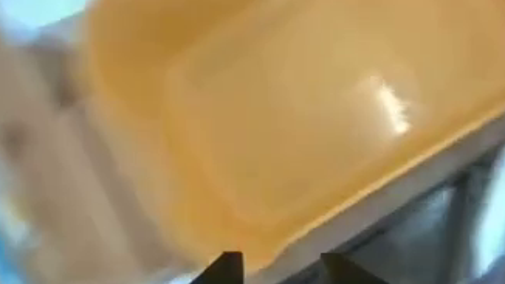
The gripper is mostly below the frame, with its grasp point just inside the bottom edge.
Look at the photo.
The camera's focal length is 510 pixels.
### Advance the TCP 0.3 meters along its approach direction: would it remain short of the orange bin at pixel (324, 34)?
no

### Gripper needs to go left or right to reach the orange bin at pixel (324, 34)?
right

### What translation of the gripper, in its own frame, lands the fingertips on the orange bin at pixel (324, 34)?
right: 0.039 meters, up: 0.036 meters, forward: 0.194 meters

